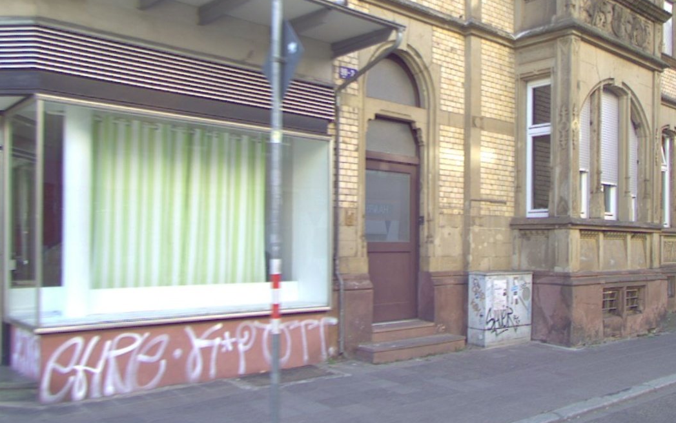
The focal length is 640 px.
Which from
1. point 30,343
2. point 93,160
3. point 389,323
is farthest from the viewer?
point 389,323

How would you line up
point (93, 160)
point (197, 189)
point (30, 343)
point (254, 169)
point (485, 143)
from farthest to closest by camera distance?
point (485, 143)
point (254, 169)
point (197, 189)
point (93, 160)
point (30, 343)

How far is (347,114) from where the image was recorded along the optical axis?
8.12 metres

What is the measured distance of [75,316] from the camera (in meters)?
5.94

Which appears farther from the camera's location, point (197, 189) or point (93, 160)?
point (197, 189)

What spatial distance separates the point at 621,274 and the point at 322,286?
5.25 m

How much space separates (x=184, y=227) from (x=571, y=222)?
18.4 ft

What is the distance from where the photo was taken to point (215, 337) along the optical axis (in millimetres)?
6687

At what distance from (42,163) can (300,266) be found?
3477mm

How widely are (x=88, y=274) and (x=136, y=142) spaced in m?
1.42

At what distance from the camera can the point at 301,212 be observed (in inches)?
321

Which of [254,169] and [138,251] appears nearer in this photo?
[138,251]

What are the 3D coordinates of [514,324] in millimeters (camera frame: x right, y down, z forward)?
(2609, 1605, 9373)

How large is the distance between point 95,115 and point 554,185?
6570mm

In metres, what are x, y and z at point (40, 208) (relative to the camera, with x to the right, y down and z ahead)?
(-2.58, -0.02, 5.58)

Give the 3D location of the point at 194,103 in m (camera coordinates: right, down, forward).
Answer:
(-1.48, -1.08, 6.68)

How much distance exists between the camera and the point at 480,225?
963 centimetres

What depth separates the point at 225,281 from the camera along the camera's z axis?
24.7ft

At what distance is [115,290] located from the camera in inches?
259

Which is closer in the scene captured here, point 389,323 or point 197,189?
point 197,189

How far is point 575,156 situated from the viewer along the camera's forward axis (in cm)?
952

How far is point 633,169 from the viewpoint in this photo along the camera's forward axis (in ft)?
35.8

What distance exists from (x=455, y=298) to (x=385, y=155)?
7.37ft
